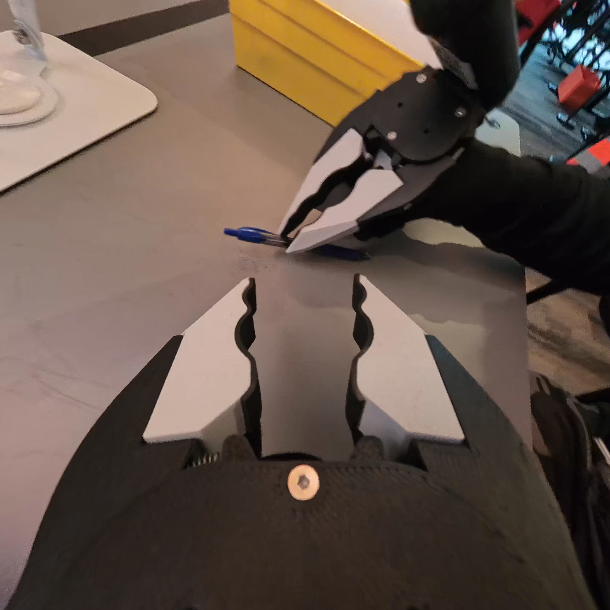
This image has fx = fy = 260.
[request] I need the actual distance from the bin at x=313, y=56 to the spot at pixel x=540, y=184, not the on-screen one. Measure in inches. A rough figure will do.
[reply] distance from the bin at x=313, y=56 to the spot at pixel x=540, y=184 is roughly 11 inches
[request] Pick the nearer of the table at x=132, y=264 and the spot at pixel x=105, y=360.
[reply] In the comparison between the table at x=132, y=264 and the spot at pixel x=105, y=360, the closer to the camera is the spot at pixel x=105, y=360.
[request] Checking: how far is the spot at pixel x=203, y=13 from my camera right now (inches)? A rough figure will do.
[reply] Relative to the camera, the spot at pixel x=203, y=13 sits at a depth of 16 inches.
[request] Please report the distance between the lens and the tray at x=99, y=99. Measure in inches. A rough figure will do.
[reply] Along the camera's viewing axis, the tray at x=99, y=99 is 10 inches out.
